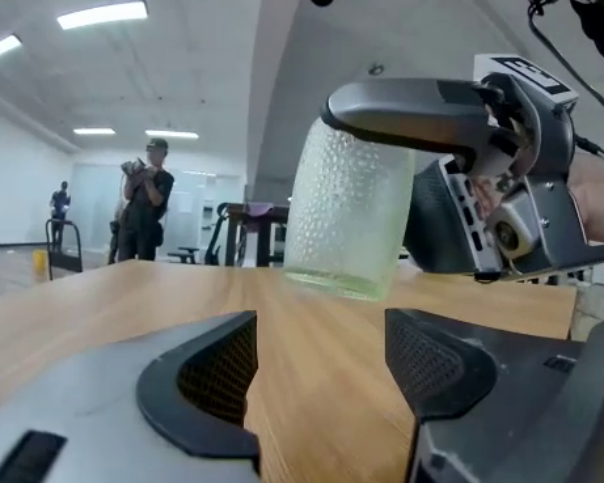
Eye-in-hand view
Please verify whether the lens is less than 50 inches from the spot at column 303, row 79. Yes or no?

No

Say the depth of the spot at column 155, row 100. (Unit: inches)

About 122.0 inches

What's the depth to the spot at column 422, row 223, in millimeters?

About 152 millimeters

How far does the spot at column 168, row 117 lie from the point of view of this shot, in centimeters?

About 375.9 centimeters

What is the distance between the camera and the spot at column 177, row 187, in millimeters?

About 4446 millimeters

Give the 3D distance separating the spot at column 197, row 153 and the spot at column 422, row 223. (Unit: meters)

About 5.968 meters

